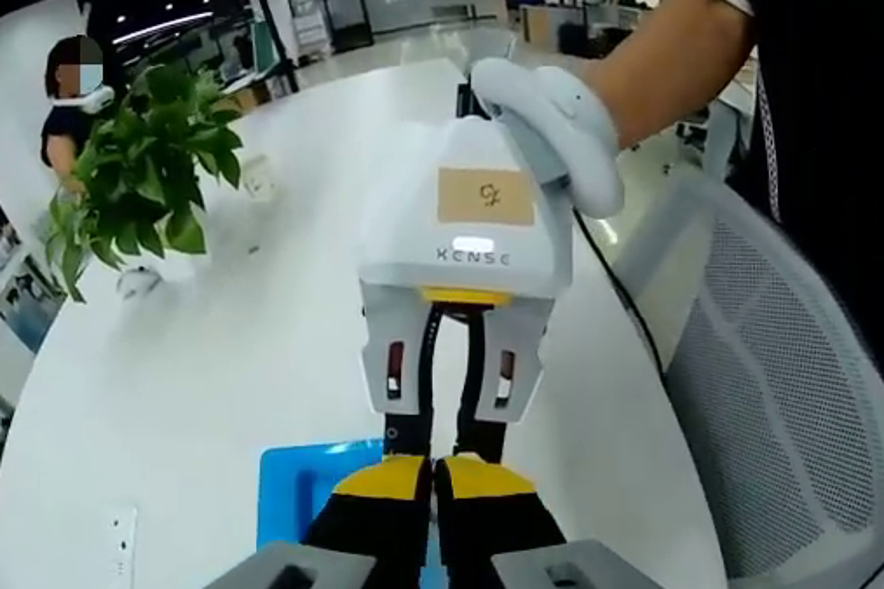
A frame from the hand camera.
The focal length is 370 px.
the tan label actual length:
1 inch.
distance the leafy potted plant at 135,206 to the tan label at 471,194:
20 inches.
